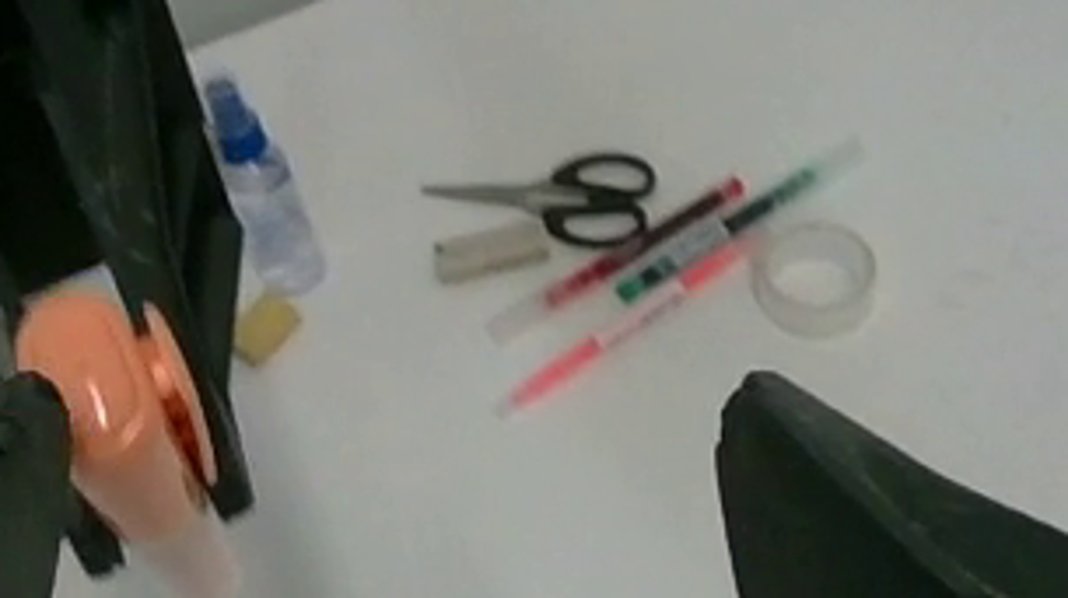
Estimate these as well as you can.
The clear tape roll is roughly 5 cm across.
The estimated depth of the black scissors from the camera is 66 cm.
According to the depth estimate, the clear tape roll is 62 cm from the camera.
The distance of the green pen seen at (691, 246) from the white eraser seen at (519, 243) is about 8 cm.
